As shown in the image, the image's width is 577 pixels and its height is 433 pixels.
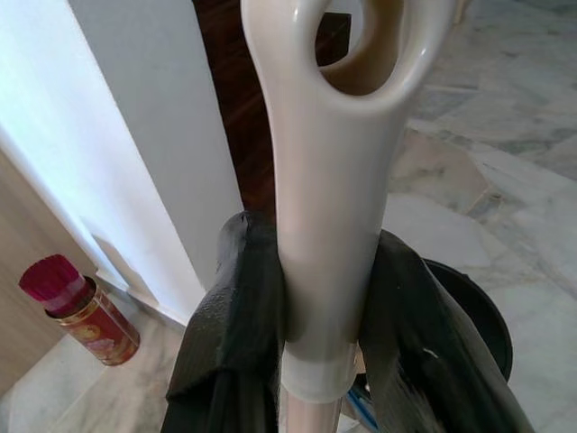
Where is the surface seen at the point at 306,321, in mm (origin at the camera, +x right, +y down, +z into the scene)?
(3, 23, 80)

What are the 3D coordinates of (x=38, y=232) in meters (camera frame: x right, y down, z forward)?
(-0.569, 0.035, 0.819)

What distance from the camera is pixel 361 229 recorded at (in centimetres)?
6.7

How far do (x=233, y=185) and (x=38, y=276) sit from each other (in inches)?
17.90

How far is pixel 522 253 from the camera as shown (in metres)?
1.01

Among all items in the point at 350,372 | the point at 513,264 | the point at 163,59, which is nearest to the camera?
the point at 350,372

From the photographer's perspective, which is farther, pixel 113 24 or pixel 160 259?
pixel 160 259

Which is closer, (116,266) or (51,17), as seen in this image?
(51,17)

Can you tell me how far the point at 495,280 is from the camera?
95.4cm

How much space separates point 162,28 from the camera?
0.43 metres

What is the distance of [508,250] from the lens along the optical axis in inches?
40.12

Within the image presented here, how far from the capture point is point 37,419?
82.3 cm

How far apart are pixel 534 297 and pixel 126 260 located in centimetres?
98.5

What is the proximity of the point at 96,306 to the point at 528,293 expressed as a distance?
1033 millimetres

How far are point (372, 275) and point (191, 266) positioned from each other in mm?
566

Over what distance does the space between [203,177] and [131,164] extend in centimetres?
11.8

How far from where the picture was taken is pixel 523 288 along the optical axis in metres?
0.94

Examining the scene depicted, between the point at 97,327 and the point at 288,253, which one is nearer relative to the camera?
the point at 288,253

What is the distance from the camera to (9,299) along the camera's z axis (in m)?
0.81

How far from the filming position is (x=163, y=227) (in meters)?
0.56

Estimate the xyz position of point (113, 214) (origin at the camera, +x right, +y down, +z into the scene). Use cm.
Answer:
(-31.1, -0.4, 63.6)

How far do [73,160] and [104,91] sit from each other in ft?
0.72

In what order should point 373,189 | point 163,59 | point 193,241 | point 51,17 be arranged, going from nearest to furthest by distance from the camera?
1. point 373,189
2. point 51,17
3. point 163,59
4. point 193,241
